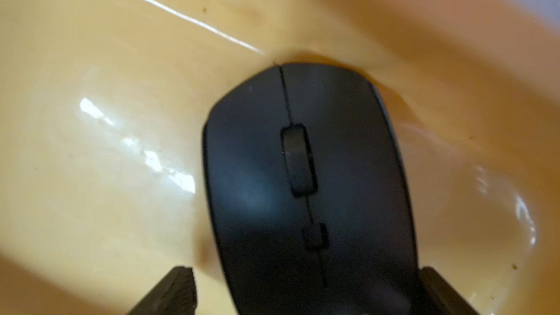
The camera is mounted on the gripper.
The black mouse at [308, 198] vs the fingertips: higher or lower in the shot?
higher

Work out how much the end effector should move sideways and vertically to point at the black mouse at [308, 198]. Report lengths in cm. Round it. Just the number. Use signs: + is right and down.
0, -4

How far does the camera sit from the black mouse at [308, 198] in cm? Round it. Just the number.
8

